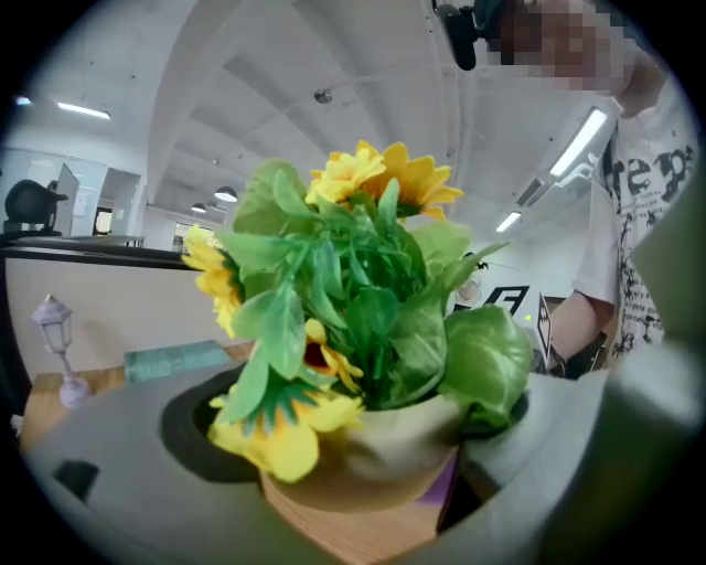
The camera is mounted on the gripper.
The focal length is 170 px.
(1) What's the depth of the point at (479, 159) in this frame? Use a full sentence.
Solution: The range from the camera to the point at (479, 159) is 211.8cm.
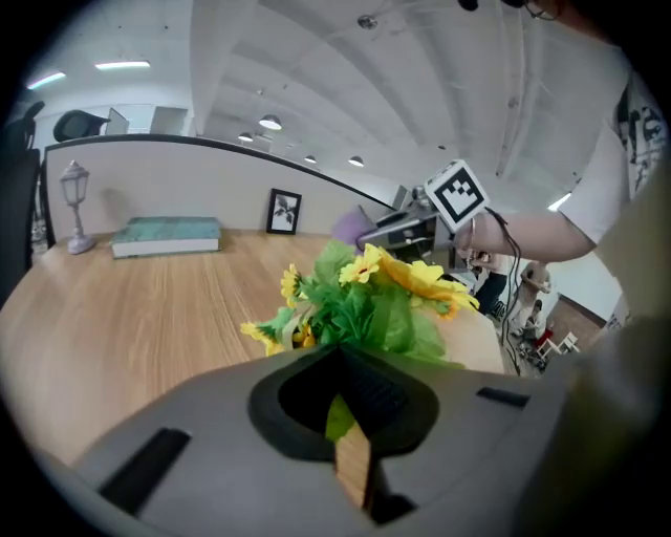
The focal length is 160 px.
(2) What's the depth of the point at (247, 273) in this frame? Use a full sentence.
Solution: The range from the camera to the point at (247, 273) is 29.0cm.
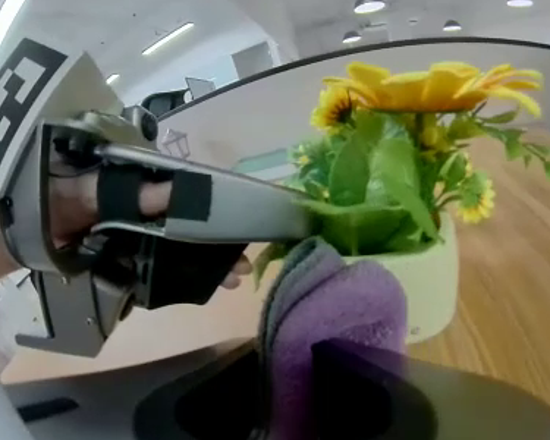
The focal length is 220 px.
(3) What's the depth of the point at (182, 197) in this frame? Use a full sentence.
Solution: The range from the camera to the point at (182, 197) is 8.3cm.
